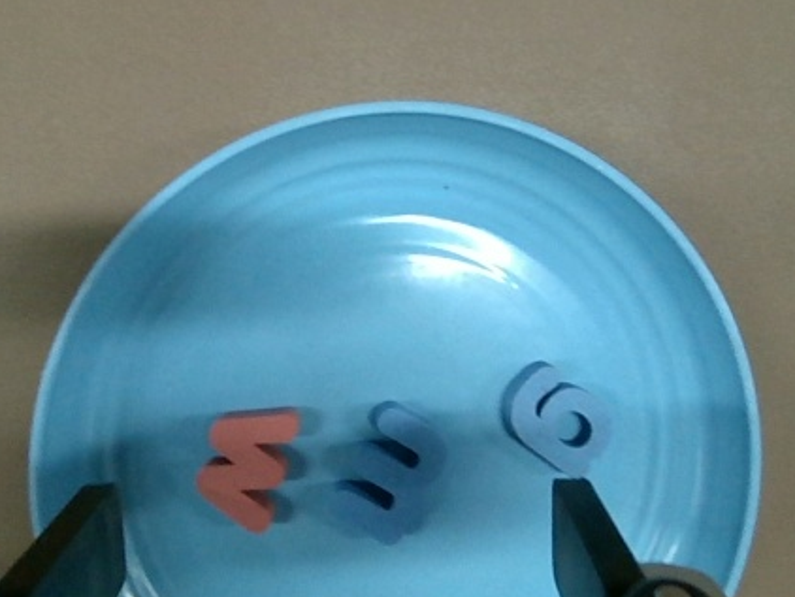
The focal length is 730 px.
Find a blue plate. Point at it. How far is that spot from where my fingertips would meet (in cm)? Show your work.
Where the fingertips would meet: pixel (338, 490), depth ≈ 16.4 cm
Blue plate: pixel (358, 258), depth ≈ 21.0 cm
Forward = object depth - fingertip depth = 21.0 - 16.4 = 4.6 cm
Right of the fingertips ≈ 0.3 cm
Down from the fingertips ≈ -5.0 cm
Distance = √(forward² + right² + down²) = √(4.6² + 0.3² + (-5.0)²) = 6.8 cm
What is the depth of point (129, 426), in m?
0.202
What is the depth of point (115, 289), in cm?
19.2
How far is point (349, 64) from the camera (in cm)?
21.6
